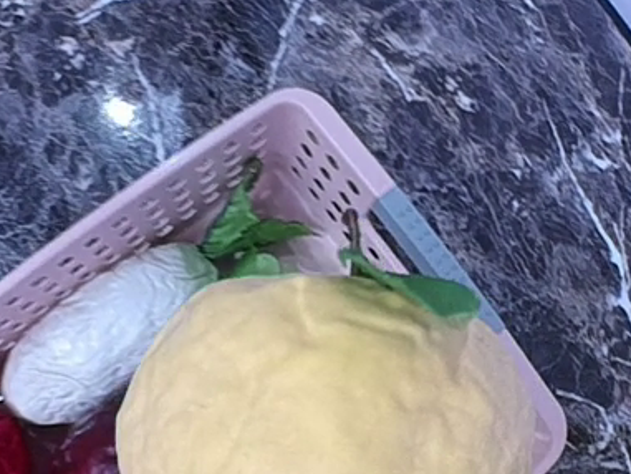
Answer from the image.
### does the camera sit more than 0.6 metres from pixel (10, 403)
No

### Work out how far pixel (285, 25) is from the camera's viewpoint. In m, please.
0.345 metres

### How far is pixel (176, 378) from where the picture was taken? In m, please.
0.075 metres

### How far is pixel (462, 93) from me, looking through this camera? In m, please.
0.353 metres

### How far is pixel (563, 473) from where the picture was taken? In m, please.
0.312 metres

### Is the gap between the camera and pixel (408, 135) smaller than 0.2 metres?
No

